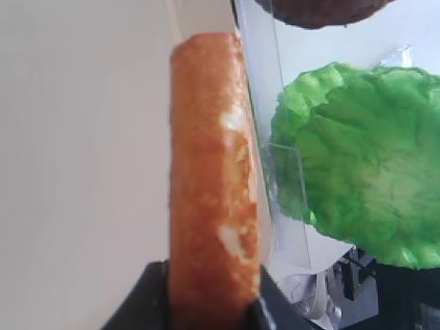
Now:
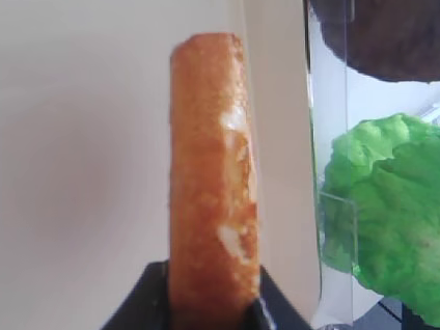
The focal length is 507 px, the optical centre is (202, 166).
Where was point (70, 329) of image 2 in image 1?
[28, 271]
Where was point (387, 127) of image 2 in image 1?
[323, 76]
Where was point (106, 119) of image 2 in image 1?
[43, 74]
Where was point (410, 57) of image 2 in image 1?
[324, 3]
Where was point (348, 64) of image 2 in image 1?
[274, 16]
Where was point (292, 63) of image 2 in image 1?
[220, 18]
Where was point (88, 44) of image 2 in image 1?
[19, 3]
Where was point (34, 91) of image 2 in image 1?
out of view
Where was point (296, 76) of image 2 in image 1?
[225, 29]
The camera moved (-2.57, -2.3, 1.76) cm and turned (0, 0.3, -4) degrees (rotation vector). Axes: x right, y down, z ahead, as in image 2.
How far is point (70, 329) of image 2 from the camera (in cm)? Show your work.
Same point in image 1: (28, 271)
Lens distortion: small
Without the rotation = (28, 271) rotated by (0, -0.3, 4) degrees = (18, 259)
Parallax in y = 259 - 329 = -70 px
Pixels from centre = 259 - 166 = 93 px
Depth = (focal length * move down - pixels from centre * move ahead) / parallax = (507 * (-2.3) - 93 * 1.76) / (-70) = (-1166.1 - 163.68) / (-70) = -1329.78 / (-70) = 19.0 cm
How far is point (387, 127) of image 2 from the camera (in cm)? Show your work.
Same point in image 1: (323, 76)
Lens distortion: small
Without the rotation = (323, 76) rotated by (0, -0.3, 4) degrees = (326, 85)
Parallax in x = 326 - 387 = -61 px
Pixels from centre = 326 - 202 = 124 px
Depth = (focal length * move right - pixels from centre * move ahead) / parallax = (507 * (-2.57) - 124 * 1.76) / (-61) = (-1302.99 - 218.24) / (-61) = -1521.23 / (-61) = 24.9 cm
